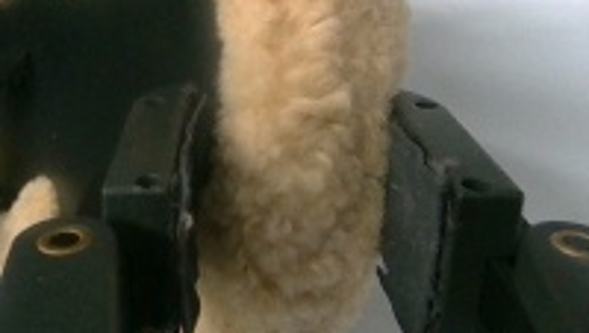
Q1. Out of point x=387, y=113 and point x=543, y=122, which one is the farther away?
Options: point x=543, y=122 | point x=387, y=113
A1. point x=543, y=122

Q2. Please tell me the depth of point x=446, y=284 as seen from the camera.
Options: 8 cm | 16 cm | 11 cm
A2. 8 cm

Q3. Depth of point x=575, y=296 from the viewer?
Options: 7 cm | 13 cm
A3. 7 cm

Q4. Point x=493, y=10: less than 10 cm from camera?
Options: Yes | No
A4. No

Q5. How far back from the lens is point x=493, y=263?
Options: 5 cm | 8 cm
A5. 8 cm

